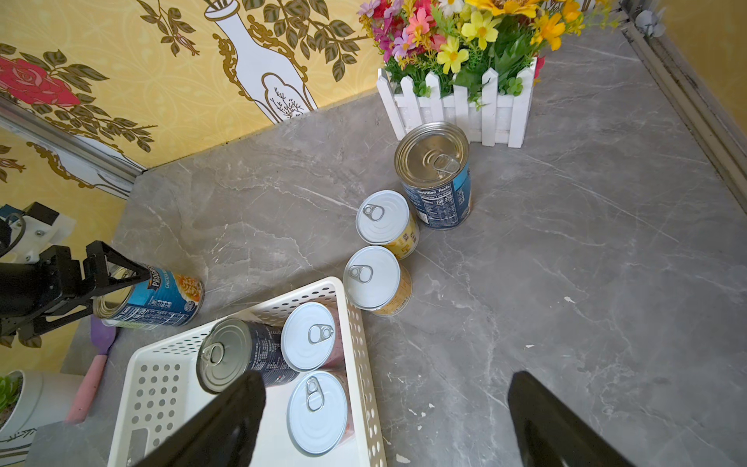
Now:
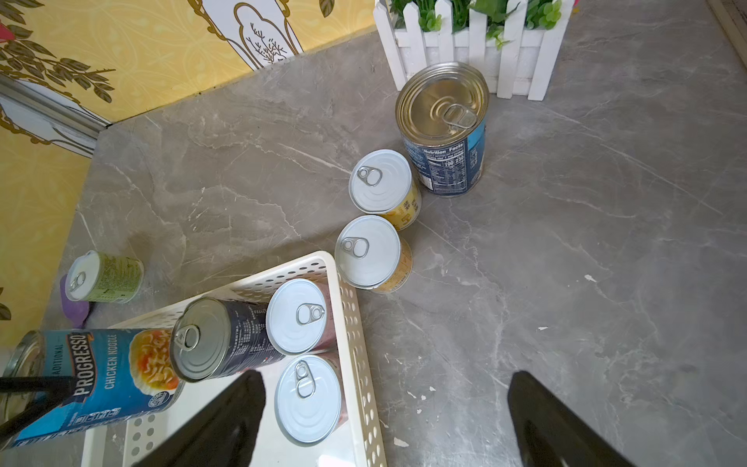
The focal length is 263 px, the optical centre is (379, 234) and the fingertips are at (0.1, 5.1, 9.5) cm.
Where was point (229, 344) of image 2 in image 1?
[249, 359]
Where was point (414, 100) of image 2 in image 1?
[409, 151]
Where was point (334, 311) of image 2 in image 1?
[342, 332]
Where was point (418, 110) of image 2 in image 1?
[413, 159]
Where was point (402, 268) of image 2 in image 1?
[402, 292]
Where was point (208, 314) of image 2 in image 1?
[232, 333]
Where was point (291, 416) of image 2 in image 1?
[301, 428]
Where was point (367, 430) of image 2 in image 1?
[371, 443]
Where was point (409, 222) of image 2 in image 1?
[408, 252]
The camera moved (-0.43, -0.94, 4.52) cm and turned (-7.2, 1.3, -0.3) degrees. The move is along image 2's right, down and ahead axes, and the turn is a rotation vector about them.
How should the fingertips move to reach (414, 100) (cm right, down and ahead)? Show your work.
Same point in image 1: (409, 151)
Lens distortion: small, but non-square pixels can throw off triangulation
Depth by eye ≈ 25.9 cm
Right of the camera ≈ 3.4 cm
Down from the camera ≈ -12.4 cm
Offset = (right, down, depth) − fingertips = (3.4, -12.4, 25.9) − (0.1, 5.1, 9.5) = (3.3, -17.5, 16.4) cm
Between the fingers? no
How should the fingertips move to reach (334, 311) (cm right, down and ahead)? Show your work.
Same point in image 1: (342, 332)
Lens distortion: small, but non-square pixels can throw off triangulation
Depth by eye ≈ 25.0 cm
Right of the camera ≈ -4.3 cm
Down from the camera ≈ 6.8 cm
Offset = (right, down, depth) − fingertips = (-4.3, 6.8, 25.0) − (0.1, 5.1, 9.5) = (-4.4, 1.7, 15.5) cm
Between the fingers? no
